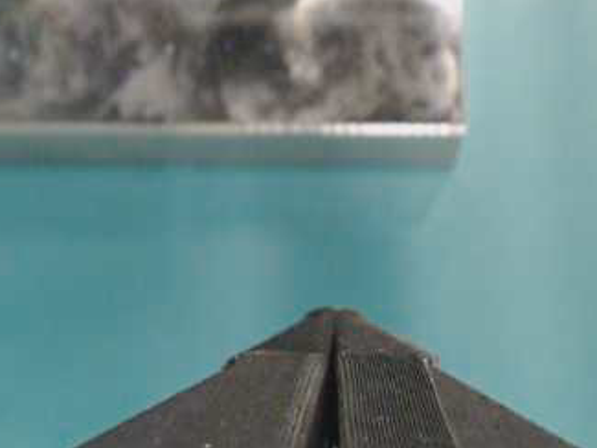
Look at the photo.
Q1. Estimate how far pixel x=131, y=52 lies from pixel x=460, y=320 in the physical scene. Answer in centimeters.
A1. Around 10.8 centimeters.

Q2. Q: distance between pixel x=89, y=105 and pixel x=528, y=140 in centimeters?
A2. Around 11.5 centimeters.

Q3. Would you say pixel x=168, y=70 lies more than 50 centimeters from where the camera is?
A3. No.

